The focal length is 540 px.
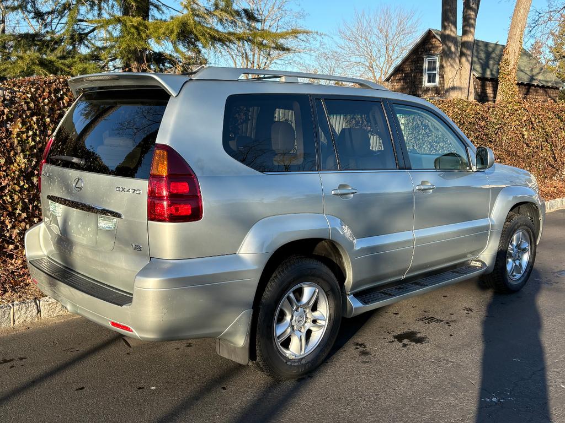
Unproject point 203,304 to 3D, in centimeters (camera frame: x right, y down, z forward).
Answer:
(-44, 52, 300)

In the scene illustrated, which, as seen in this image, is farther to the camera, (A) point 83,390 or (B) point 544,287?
(B) point 544,287

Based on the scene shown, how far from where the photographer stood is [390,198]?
4.02m

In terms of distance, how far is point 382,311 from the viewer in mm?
4902

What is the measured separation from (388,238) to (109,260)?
2.00 meters

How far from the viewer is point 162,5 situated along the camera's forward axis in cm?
1265

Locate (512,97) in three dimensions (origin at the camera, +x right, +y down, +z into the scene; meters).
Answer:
(6.43, -3.19, 15.13)

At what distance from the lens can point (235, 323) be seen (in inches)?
124

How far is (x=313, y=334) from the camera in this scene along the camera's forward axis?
12.2 feet

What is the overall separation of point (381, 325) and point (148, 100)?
2.66 meters

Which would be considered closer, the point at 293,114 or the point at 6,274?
the point at 293,114

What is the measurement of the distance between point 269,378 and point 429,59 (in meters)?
32.8

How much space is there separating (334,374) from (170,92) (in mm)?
2125

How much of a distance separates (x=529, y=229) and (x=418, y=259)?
73.9 inches

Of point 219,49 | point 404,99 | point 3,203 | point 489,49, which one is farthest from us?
point 489,49

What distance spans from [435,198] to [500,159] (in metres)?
7.52

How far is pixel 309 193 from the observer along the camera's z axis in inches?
137

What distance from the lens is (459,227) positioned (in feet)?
15.3

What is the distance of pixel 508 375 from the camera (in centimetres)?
364

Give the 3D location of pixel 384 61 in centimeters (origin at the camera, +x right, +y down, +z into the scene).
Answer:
(757, -1108, 3997)

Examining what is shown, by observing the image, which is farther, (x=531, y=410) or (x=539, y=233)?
(x=539, y=233)

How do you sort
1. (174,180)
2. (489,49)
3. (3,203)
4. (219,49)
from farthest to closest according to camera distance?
(489,49) → (219,49) → (3,203) → (174,180)

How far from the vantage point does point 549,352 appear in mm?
4020
